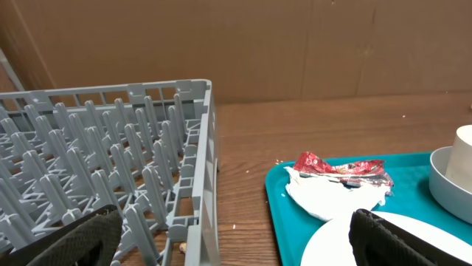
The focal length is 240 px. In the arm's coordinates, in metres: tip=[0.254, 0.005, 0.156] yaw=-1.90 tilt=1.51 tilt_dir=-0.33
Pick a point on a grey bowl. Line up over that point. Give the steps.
Grey bowl: pixel (453, 196)
Where the gripper would land: below the picture
Offset right in the picture: about 0.244 m
Offset up in the picture: about 0.135 m
Picture right, in the arm's axes = (cos(yaw), sin(yaw)) = (cos(-1.90), sin(-1.90)) = (-0.323, -0.946)
Picture up, in the arm's axes = (-sin(yaw), cos(yaw)) = (0.946, -0.323)
Move = offset right * picture right + offset up * picture up = 0.244 * (-0.323, -0.946) + 0.135 * (0.946, -0.323) = (0.049, -0.274) m
Goal = tip + move = (0.254, 0.005) + (0.049, -0.274) = (0.303, -0.269) m
Distance to move = sqrt(0.049^2 + (-0.274)^2) = 0.278 m
Lined up before moving (within 0.02 m)? 0.278 >= 0.02, so no
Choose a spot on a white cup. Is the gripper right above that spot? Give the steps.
White cup: pixel (459, 166)
Where the gripper would land: below the picture
Offset right in the picture: about 0.253 m
Offset up in the picture: about 0.152 m
Picture right, in the arm's axes = (cos(yaw), sin(yaw)) = (cos(-1.90), sin(-1.90)) = (-0.323, -0.946)
Picture up, in the arm's axes = (-sin(yaw), cos(yaw)) = (0.946, -0.323)
Move = offset right * picture right + offset up * picture up = 0.253 * (-0.323, -0.946) + 0.152 * (0.946, -0.323) = (0.062, -0.288) m
Goal = tip + move = (0.254, 0.005) + (0.062, -0.288) = (0.316, -0.283) m
Distance to move = sqrt(0.062^2 + (-0.288)^2) = 0.295 m
Lined up (within 0.02 m)? 0.295 >= 0.02, so no
